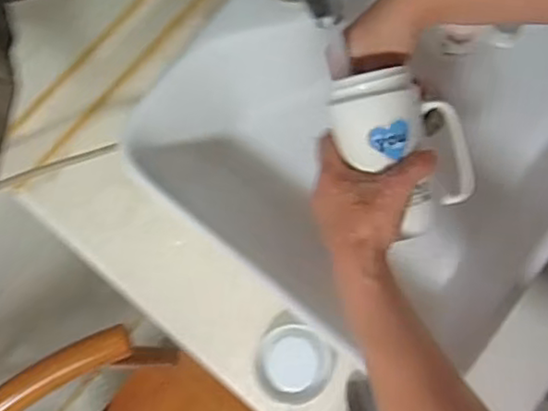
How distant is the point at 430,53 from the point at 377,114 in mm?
215

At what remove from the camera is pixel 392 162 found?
49.6 cm

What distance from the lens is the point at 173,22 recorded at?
30.78 inches

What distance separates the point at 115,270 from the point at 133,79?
21.2 centimetres

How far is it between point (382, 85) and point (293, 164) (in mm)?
215

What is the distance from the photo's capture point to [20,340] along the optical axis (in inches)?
45.55

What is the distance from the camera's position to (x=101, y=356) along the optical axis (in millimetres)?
702

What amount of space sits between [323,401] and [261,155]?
0.252 meters

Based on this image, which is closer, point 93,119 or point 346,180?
point 346,180

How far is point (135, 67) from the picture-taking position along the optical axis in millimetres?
751

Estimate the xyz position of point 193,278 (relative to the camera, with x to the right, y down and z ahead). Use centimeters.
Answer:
(-8.2, 7.4, 70.1)

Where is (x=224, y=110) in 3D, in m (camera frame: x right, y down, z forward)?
(-0.049, -0.096, 0.663)

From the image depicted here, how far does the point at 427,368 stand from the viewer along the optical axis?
42.5cm

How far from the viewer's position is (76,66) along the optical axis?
2.344 ft

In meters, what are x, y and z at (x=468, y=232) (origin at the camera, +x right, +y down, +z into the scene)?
(0.202, 0.027, 0.667)

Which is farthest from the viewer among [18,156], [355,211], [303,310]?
[18,156]

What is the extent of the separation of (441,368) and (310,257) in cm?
25.7

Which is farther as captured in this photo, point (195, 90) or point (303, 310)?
point (195, 90)

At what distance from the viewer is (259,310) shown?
0.675 metres

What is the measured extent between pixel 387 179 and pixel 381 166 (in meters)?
0.022

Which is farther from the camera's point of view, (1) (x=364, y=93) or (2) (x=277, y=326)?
(2) (x=277, y=326)

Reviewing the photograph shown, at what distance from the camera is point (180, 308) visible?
27.73 inches

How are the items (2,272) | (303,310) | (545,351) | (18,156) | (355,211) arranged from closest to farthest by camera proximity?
(355,211) < (303,310) < (545,351) < (18,156) < (2,272)
